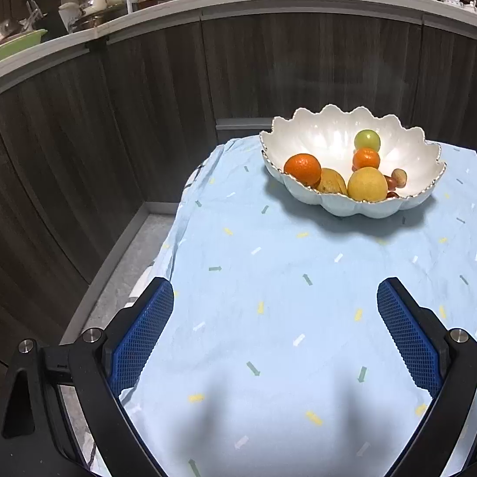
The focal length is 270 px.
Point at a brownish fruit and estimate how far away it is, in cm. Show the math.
Pixel: (331, 180)
Opposite edges: (320, 179), (346, 185)
Size in pixels = sqrt((346 - 320)**2 + (185 - 179)**2) = 27 px
Physical size ~ 3.6 cm
Depth = focal length * physical size / size in pixels = 270 * 3.6 / 27 = 36.0 cm
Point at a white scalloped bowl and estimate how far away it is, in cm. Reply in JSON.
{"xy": [322, 135], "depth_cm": 48.4}
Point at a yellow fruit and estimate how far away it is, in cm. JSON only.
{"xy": [366, 183], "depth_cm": 32.2}
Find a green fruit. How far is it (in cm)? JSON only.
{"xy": [366, 139], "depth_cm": 43.0}
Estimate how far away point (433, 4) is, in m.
0.442
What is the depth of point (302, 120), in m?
0.474
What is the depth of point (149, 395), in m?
0.175
